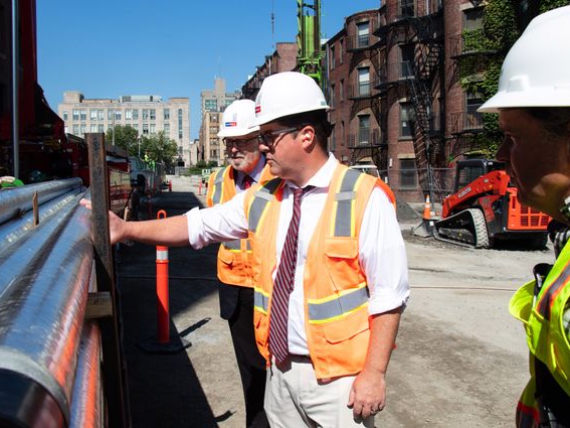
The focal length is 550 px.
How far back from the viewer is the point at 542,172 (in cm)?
144

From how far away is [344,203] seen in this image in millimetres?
2263

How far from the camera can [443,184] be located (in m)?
30.2

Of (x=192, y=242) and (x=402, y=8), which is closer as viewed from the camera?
(x=192, y=242)

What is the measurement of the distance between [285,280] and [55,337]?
60.8 inches

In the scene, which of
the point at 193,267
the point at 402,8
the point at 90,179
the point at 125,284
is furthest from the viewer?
the point at 402,8

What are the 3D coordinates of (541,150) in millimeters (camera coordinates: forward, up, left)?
(1423, 164, -662)

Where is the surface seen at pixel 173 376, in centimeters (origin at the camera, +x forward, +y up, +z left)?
(494, -146, 100)

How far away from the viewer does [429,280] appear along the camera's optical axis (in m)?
9.59

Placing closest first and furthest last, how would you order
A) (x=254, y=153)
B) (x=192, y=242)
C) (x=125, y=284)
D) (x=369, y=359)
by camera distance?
(x=369, y=359)
(x=192, y=242)
(x=254, y=153)
(x=125, y=284)

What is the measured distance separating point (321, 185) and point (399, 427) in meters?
2.41

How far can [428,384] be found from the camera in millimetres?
4834

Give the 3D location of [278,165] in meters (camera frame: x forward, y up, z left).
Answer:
(2.44, 0.21, 0.03)

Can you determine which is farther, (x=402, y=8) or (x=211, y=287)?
(x=402, y=8)

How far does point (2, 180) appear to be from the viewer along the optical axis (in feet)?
14.5

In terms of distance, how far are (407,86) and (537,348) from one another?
33.9 metres

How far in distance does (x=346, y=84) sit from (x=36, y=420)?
41.4 meters

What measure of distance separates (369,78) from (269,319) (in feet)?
124

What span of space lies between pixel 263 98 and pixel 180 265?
8.16m

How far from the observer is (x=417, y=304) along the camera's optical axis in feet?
25.1

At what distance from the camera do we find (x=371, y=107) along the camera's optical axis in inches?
1500

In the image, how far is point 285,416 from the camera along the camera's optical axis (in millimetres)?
2412

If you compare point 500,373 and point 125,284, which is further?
point 125,284
